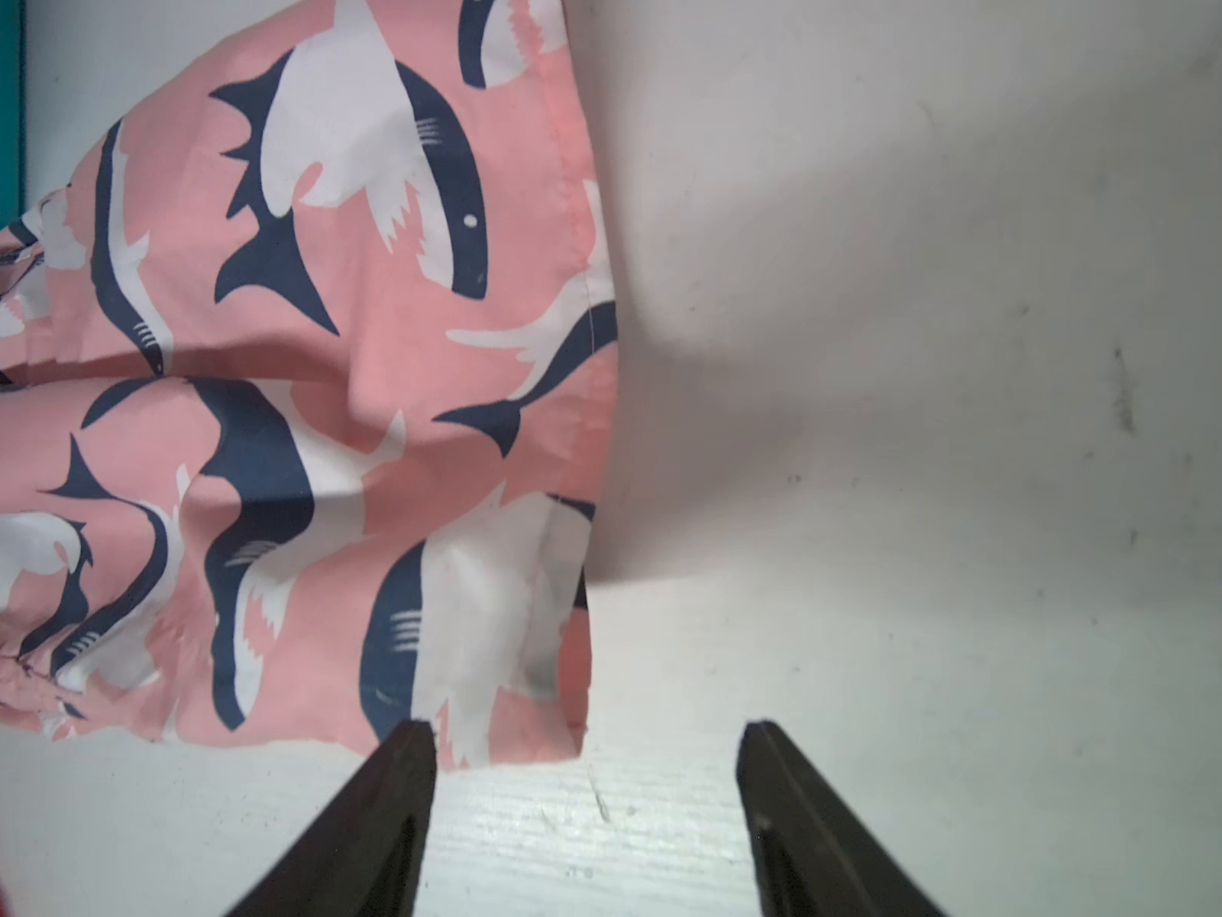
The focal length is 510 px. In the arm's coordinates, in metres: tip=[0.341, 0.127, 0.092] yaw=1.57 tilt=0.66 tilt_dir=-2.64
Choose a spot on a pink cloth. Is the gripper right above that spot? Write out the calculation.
Pink cloth: pixel (233, 422)
Where the gripper would land: (672, 643)
Error right in the picture ~ -0.149 m
Error up in the picture ~ 0.069 m
Picture right, in the arm's axes = (cos(yaw), sin(yaw)) = (cos(1.57), sin(1.57)) = (0.001, 1.000)
Picture up, in the arm's axes = (-sin(yaw), cos(yaw)) = (-1.000, 0.001)
Move = error right * picture right + error up * picture up = -0.149 * (0.001, 1.000) + 0.069 * (-1.000, 0.001) = (-0.069, -0.149) m
Target = tip + move = (0.341, 0.127) + (-0.069, -0.149) = (0.272, -0.022) m
Length of the move = sqrt((-0.069)**2 + (-0.149)**2) = 0.164 m
Lined up (within 0.02 m)? 0.164 >= 0.02, so no
